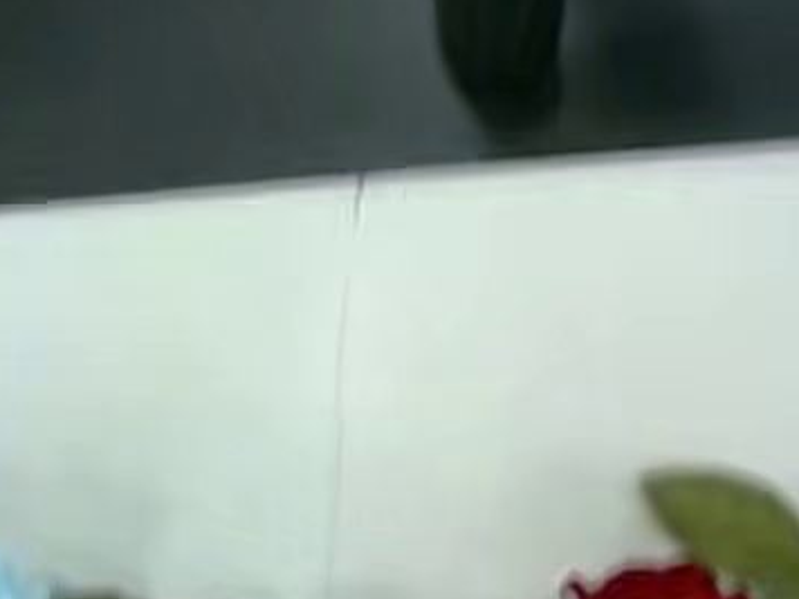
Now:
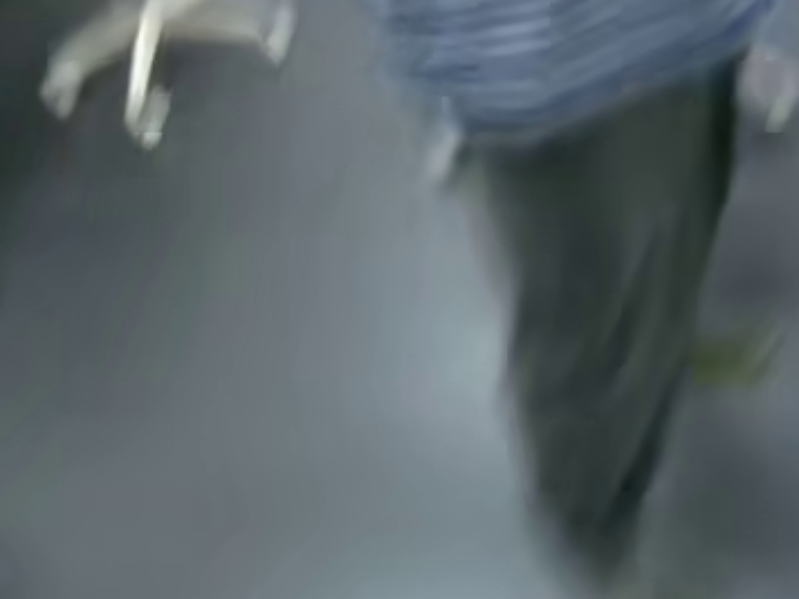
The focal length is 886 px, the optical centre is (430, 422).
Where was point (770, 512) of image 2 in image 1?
[773, 70]
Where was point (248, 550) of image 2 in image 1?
[205, 157]
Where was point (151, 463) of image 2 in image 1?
[88, 70]
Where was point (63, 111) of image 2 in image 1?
out of view
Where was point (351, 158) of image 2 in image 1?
out of view
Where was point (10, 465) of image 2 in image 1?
out of view
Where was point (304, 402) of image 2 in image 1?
out of view
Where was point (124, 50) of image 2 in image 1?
out of view
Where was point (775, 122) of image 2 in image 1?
out of view
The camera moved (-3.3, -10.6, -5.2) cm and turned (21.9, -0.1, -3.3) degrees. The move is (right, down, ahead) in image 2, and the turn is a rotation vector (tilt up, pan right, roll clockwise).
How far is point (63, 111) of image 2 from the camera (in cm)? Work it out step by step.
Same point in image 1: out of view, so can't triangulate
Depth: about 230.5 cm
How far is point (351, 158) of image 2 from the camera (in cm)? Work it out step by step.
Same point in image 1: out of view, so can't triangulate
Depth: about 189.3 cm
